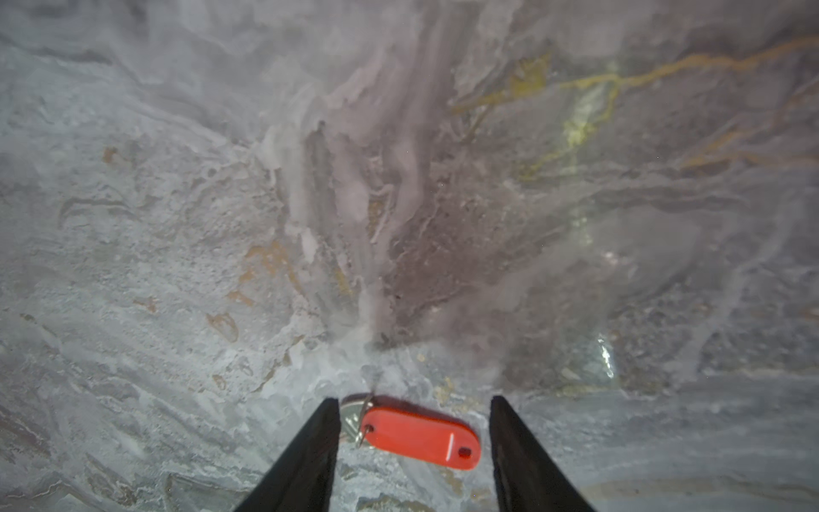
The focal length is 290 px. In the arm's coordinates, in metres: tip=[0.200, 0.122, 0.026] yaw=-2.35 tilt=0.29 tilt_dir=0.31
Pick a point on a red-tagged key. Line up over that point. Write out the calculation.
Red-tagged key: pixel (439, 441)
Where the gripper would land: (420, 374)
Gap right in the image ≈ 0.009 m
Gap up in the image ≈ -0.026 m
Image right, in the arm's axes = (cos(yaw), sin(yaw)) = (cos(-2.35), sin(-2.35)) = (-0.703, -0.711)
Image up, in the arm's axes = (-sin(yaw), cos(yaw)) = (0.711, -0.703)
Move = gap right * image right + gap up * image up = 0.009 * (-0.703, -0.711) + (-0.026) * (0.711, -0.703) = (-0.025, 0.012) m
Target = tip + move = (0.200, 0.122) + (-0.025, 0.012) = (0.175, 0.134) m
Distance to move = sqrt((-0.025)^2 + 0.012^2) = 0.028 m
Already lined up (within 0.02 m)? 0.028 >= 0.02, so no
